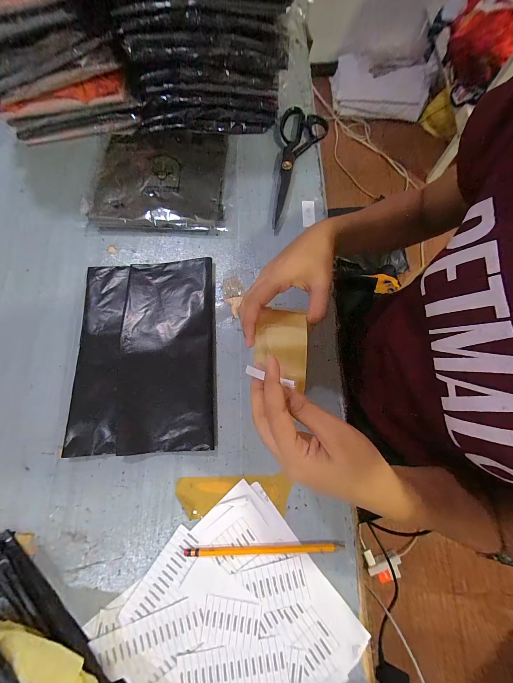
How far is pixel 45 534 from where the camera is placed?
325 mm

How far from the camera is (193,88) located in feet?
1.418

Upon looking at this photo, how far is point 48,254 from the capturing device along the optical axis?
428mm

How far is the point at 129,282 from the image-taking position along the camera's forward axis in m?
0.395

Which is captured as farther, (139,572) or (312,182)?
(312,182)

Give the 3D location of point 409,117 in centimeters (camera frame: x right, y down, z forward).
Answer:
(73.9, -108.0, 124.6)

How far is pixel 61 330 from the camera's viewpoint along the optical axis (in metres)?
0.383

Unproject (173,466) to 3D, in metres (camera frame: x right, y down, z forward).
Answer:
(-0.108, 0.162, 0.339)

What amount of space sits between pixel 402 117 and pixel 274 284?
5.250 ft

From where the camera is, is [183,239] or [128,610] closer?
[128,610]

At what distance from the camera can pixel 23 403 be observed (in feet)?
1.210

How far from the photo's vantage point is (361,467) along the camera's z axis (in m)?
0.181

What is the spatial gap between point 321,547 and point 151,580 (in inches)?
8.01

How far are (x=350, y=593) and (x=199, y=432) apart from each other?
0.252m

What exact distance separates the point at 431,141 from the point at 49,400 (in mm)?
1696

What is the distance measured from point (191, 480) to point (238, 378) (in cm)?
14.3

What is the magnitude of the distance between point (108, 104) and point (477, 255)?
58.3 cm

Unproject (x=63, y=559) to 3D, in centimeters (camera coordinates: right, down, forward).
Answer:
(-23.4, 26.5, 31.8)

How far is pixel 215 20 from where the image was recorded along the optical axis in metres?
0.347

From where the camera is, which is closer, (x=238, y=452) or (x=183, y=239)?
(x=238, y=452)

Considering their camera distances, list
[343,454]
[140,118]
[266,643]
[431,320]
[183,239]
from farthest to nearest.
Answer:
[140,118] → [183,239] → [266,643] → [431,320] → [343,454]

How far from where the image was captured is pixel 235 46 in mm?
376

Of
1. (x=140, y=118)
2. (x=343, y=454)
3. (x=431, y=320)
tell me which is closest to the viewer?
(x=343, y=454)
